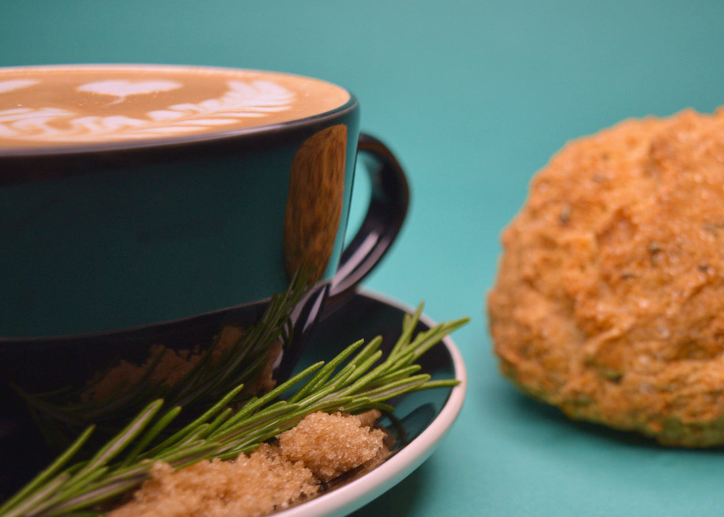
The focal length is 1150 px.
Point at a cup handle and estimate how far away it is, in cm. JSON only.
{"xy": [374, 220], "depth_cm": 27.0}
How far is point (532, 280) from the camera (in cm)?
27.7
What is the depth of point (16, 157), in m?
0.182
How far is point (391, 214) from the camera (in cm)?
26.7
